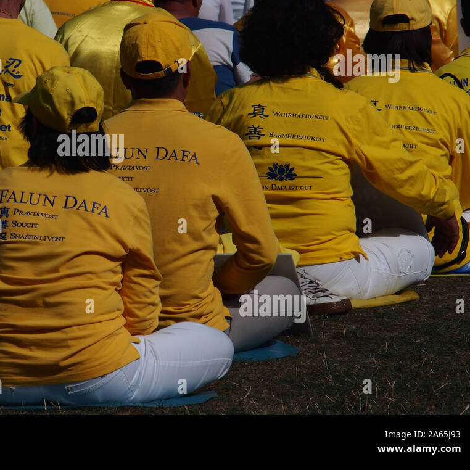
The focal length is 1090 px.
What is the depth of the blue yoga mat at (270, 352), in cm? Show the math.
Edge pixels: (233, 359), (299, 349)
Real size ≈ 27.6 cm
Size in the image = √((299 − 233)² + (359 − 349)²) = 67 px
Depth = focal length × real size / size in the image = 1090 × 27.6 / 67 = 449.0 cm
